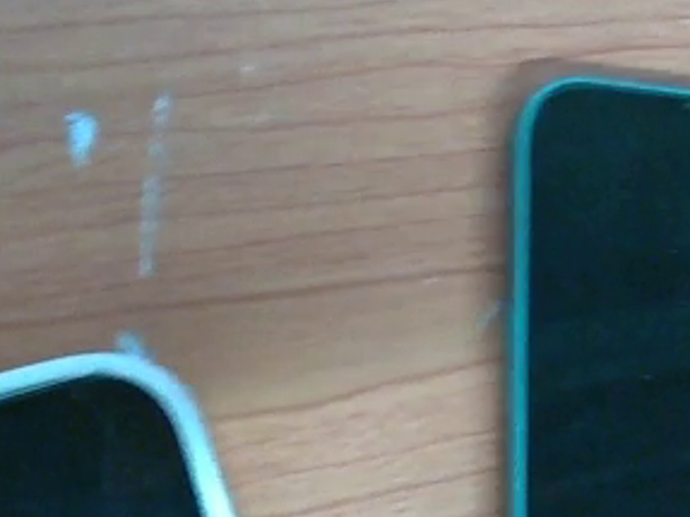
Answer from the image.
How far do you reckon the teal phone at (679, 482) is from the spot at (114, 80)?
roughly 11.8 centimeters
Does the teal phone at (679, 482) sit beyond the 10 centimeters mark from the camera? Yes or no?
Yes
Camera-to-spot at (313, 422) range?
Looks like 16.0 centimeters.
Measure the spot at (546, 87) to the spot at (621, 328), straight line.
~4.4 centimeters
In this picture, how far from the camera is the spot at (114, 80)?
Roughly 16.1 centimeters.
